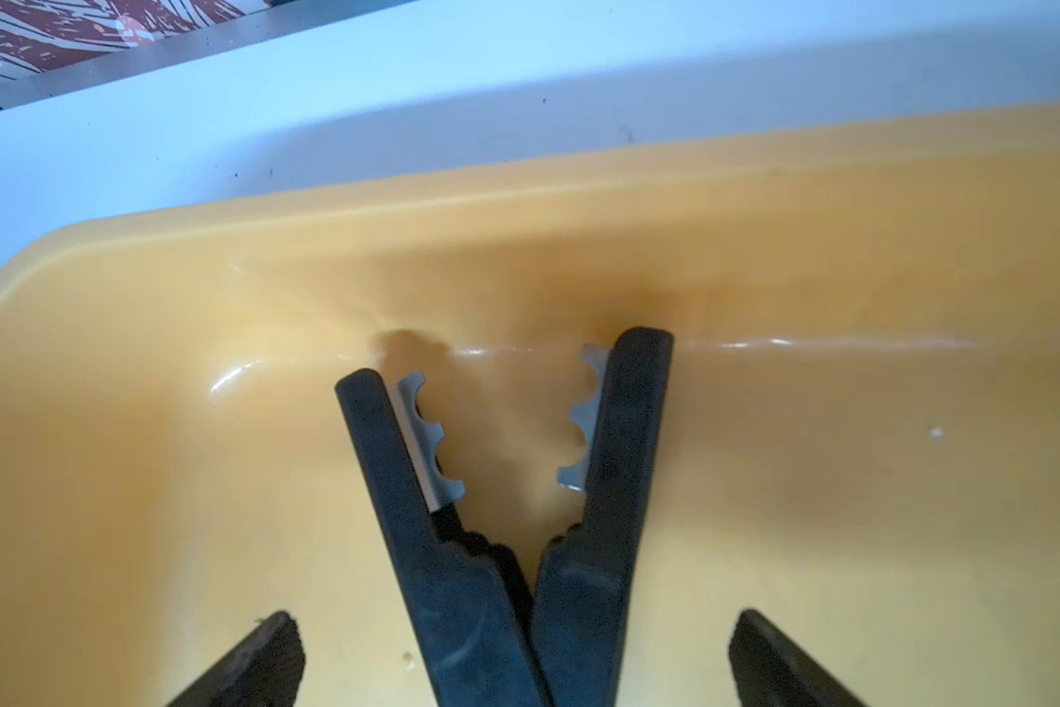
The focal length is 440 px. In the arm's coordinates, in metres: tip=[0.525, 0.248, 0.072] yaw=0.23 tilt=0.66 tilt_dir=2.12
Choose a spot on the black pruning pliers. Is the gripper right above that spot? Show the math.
Black pruning pliers: pixel (435, 579)
Going straight down, the gripper lands at: (541, 596)
Error right in the picture: about -0.029 m
Error up in the picture: about 0.003 m
Picture right, in the arm's axes = (cos(yaw), sin(yaw)) = (cos(0.23), sin(0.23)) = (0.974, 0.228)
Picture up, in the arm's axes = (-sin(yaw), cos(yaw)) = (-0.228, 0.974)
Move = error right * picture right + error up * picture up = -0.029 * (0.974, 0.228) + 0.003 * (-0.228, 0.974) = (-0.029, -0.004) m
Goal = tip + move = (0.525, 0.248) + (-0.029, -0.004) = (0.496, 0.244) m
Length of the move = sqrt((-0.029)^2 + (-0.004)^2) = 0.029 m
Lined up (within 0.02 m)? 0.029 >= 0.02, so no
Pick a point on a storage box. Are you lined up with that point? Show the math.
Storage box: pixel (179, 228)
Going straight down, the gripper lands at: (541, 596)
Error right in the picture: about -0.079 m
Error up in the picture: about 0.085 m
Picture right, in the arm's axes = (cos(yaw), sin(yaw)) = (cos(0.23), sin(0.23)) = (0.974, 0.228)
Picture up, in the arm's axes = (-sin(yaw), cos(yaw)) = (-0.228, 0.974)
Move = error right * picture right + error up * picture up = -0.079 * (0.974, 0.228) + 0.085 * (-0.228, 0.974) = (-0.096, 0.065) m
Goal = tip + move = (0.525, 0.248) + (-0.096, 0.065) = (0.429, 0.313) m
Length of the move = sqrt((-0.096)^2 + 0.065^2) = 0.116 m
Lined up (within 0.02 m)? 0.116 >= 0.02, so no
